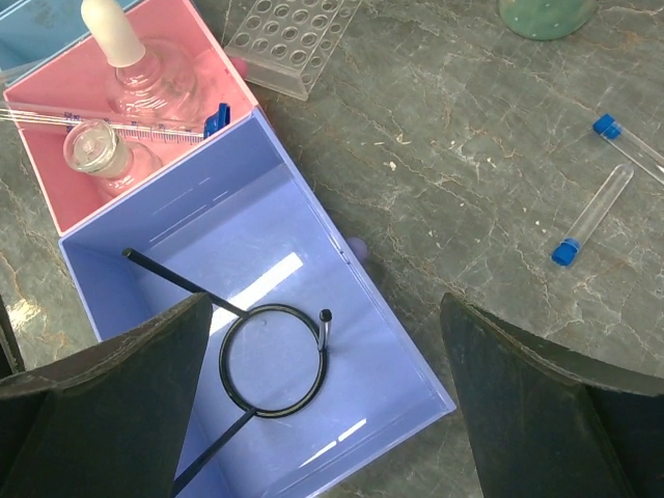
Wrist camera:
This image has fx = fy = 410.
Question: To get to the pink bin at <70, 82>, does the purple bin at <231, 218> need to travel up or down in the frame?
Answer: Up

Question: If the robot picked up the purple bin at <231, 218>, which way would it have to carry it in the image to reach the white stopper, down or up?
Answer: Up

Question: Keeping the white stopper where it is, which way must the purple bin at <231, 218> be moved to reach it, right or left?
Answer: Left

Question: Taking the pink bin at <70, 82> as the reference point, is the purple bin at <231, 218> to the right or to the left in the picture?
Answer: Right

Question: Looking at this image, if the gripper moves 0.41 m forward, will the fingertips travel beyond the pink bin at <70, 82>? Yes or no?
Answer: Yes

